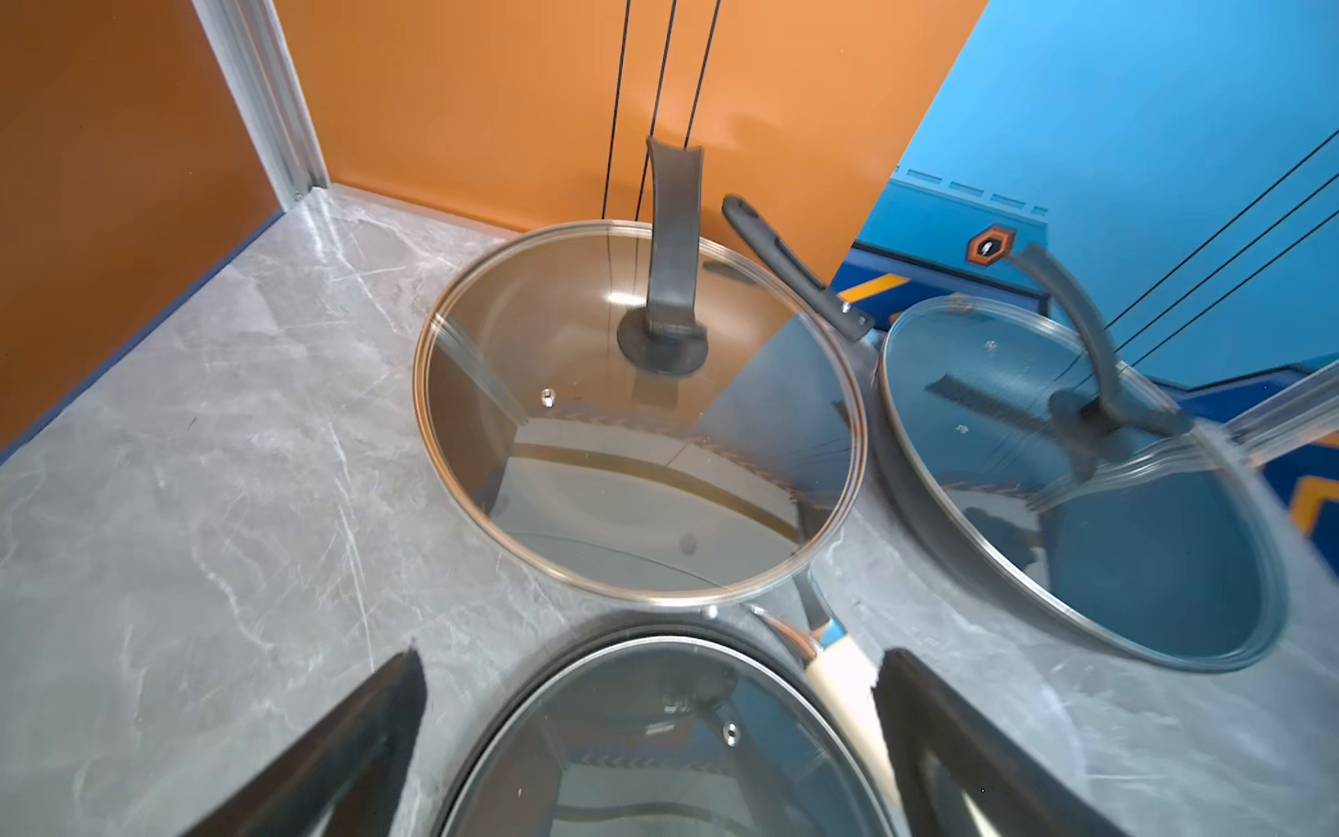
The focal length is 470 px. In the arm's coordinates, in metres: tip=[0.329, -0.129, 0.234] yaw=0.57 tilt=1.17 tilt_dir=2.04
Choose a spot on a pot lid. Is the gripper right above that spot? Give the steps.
Pot lid: at (685, 373)
Spot straight below the gripper: (566, 766)
Error right in the image ≈ 0.044 m
Error up in the image ≈ 0.186 m
Image right, in the arm's axes = (cos(yaw), sin(yaw)) = (cos(0.57), sin(0.57)) = (0.842, 0.540)
Image up, in the arm's axes = (-sin(yaw), cos(yaw)) = (-0.540, 0.842)
Move = error right × image right + error up × image up = 0.044 × (0.842, 0.540) + 0.186 × (-0.540, 0.842) = (-0.063, 0.180) m
New position = tip + move = (0.329, -0.129) + (-0.063, 0.180) = (0.266, 0.051) m
Distance to move = √((-0.063)² + 0.180²) = 0.191 m
Lined up (within 0.02 m)? 0.191 ≥ 0.02, so no
